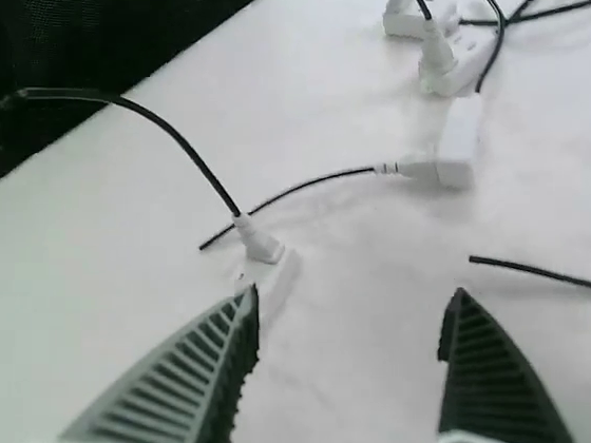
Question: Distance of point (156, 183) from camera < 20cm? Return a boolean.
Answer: False

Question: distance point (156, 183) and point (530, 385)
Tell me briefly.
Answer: From point (156, 183) to point (530, 385) it is 316mm.

